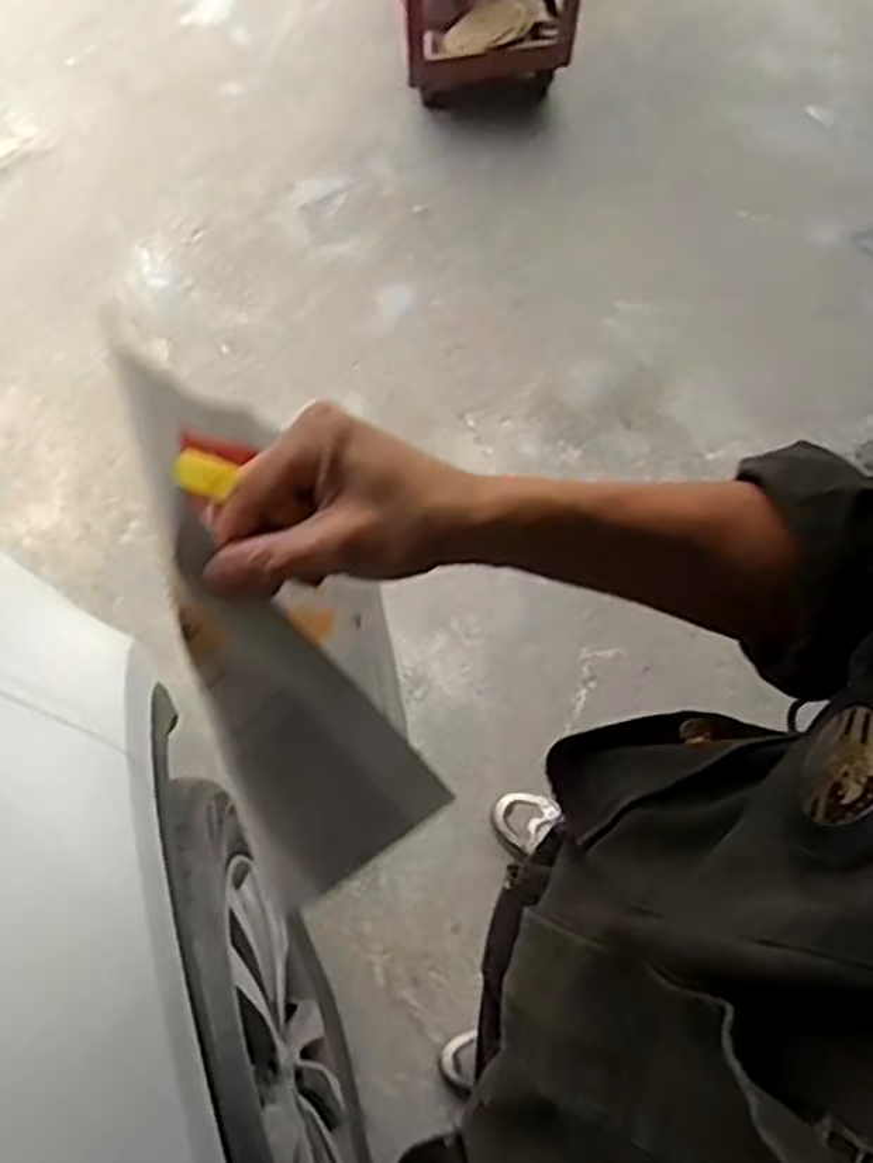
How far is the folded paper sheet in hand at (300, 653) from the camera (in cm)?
39.3
